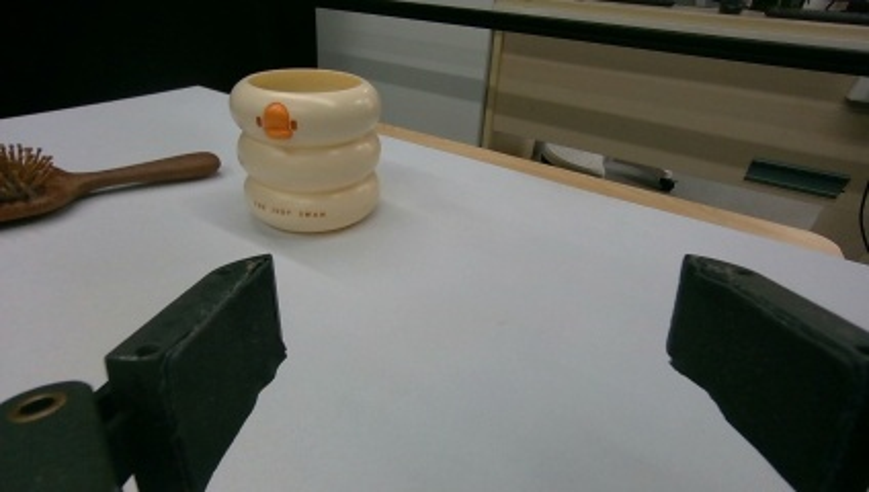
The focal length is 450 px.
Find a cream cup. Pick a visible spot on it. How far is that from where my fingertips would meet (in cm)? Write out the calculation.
Where the fingertips would meet: pixel (468, 271), depth ≈ 11.2 cm
Cream cup: pixel (306, 154), depth ≈ 29.0 cm
Ahead = object depth - fingertip depth = 29.0 - 11.2 = 17.8 cm
Right of the fingertips ≈ -9.1 cm
Down from the fingertips ≈ -6.6 cm
Distance = √(ahead² + right² + down²) = √(17.8² + (-9.1)² + (-6.6)²) = 21.1 cm
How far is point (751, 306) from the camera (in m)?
0.075
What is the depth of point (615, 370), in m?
0.227
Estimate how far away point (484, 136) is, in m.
1.578
